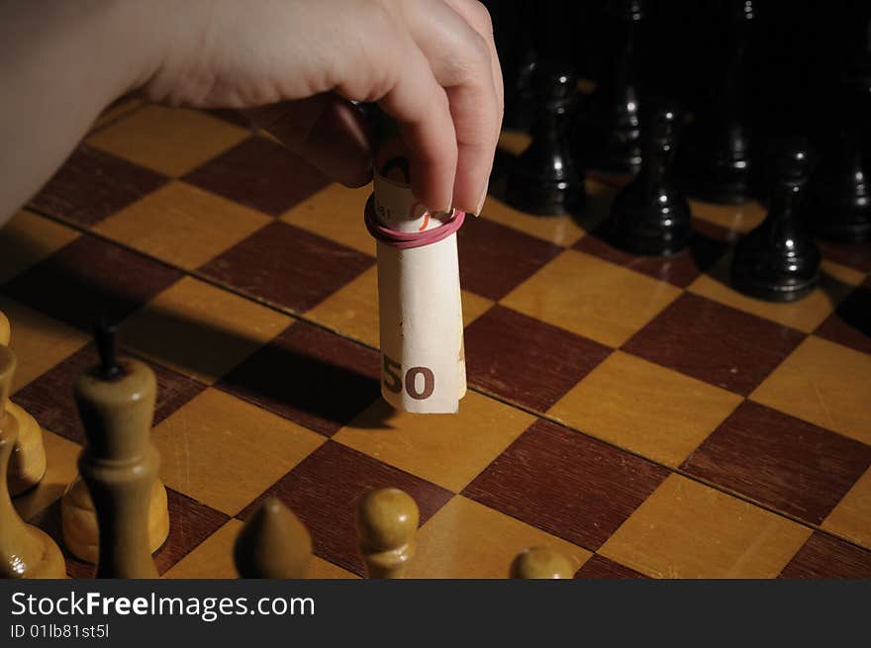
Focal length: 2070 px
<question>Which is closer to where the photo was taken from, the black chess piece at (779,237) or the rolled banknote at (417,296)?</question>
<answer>The rolled banknote.</answer>
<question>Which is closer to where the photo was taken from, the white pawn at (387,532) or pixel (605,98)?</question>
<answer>The white pawn at (387,532).</answer>
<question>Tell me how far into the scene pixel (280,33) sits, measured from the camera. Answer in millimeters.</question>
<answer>About 505 millimeters.</answer>
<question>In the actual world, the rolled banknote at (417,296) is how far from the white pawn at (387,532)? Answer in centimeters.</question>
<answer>About 11.7 centimeters.</answer>
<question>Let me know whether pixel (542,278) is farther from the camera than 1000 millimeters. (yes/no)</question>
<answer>No.</answer>
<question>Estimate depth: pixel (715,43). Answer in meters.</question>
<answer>About 0.839 meters.</answer>
